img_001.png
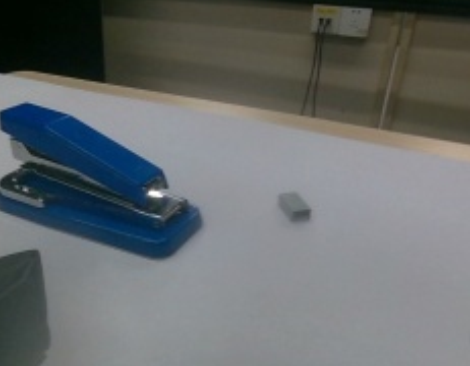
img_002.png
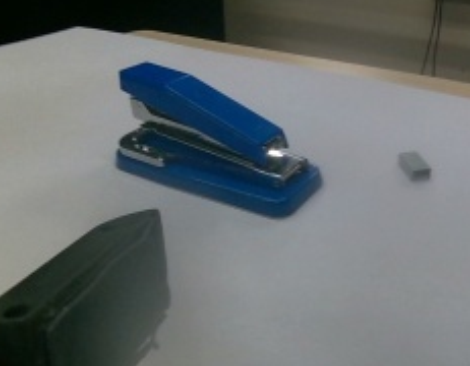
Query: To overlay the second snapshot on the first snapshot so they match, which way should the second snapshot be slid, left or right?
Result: Left.
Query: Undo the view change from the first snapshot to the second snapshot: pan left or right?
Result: Right.
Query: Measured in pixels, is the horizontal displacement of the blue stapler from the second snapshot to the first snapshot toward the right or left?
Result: Left.
